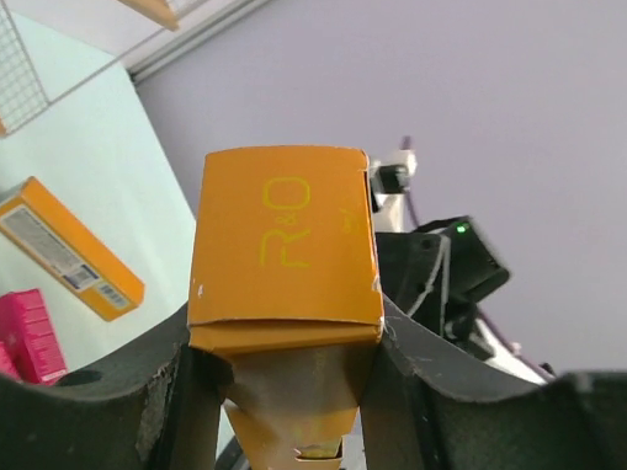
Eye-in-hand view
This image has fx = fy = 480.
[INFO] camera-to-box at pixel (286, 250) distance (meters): 0.10
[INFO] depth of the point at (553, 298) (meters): 0.89
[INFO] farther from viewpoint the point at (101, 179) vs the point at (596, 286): point at (596, 286)
